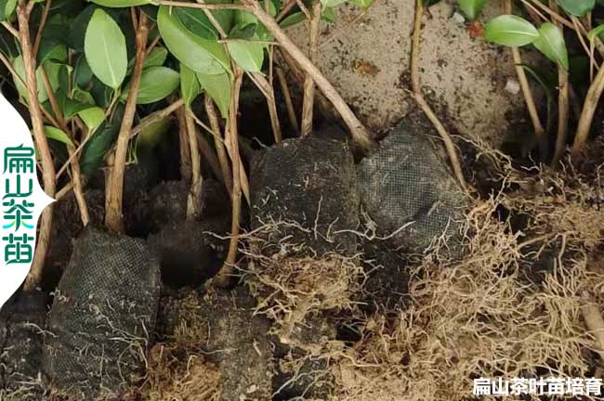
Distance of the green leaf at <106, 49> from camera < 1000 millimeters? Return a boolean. True
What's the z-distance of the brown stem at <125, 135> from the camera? Around 811 millimeters.
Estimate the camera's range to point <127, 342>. Around 805 millimeters.
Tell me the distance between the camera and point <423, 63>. Around 900 millimeters.
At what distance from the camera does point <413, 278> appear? Around 828 millimeters.
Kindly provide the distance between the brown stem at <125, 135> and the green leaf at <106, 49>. Around 72 millimeters.
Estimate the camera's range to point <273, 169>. Around 817 millimeters.
